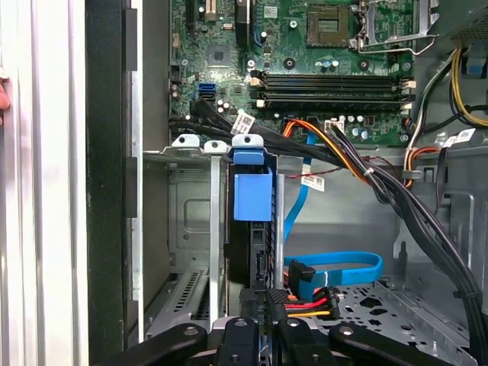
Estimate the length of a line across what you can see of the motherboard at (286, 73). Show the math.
True size ≈ 24.3 cm
Edge pixels: (171, 73), (412, 73)
Size in the image = 412 - 171 = 241 px
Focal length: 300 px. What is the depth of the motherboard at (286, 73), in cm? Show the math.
Depth = focal length * true size / size in the image = 300 * 24.3 / 241 = 30.2 cm
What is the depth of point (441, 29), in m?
0.270
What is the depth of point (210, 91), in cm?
30.0
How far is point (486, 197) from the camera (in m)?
0.211
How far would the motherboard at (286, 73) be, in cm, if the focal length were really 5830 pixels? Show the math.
Depth = focal length * true size / size in the image = 5830 * 24.3 / 241 = 587.8 cm
